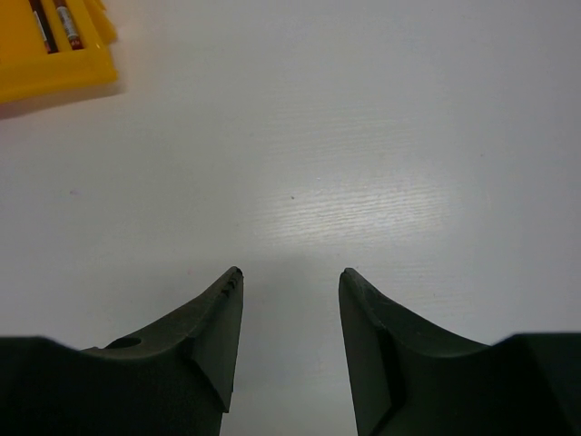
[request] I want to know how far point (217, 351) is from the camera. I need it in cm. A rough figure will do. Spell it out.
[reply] ten centimetres
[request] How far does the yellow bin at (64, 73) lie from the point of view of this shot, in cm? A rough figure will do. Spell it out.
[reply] twenty-nine centimetres
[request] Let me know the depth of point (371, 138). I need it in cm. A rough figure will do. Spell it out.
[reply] thirty-three centimetres
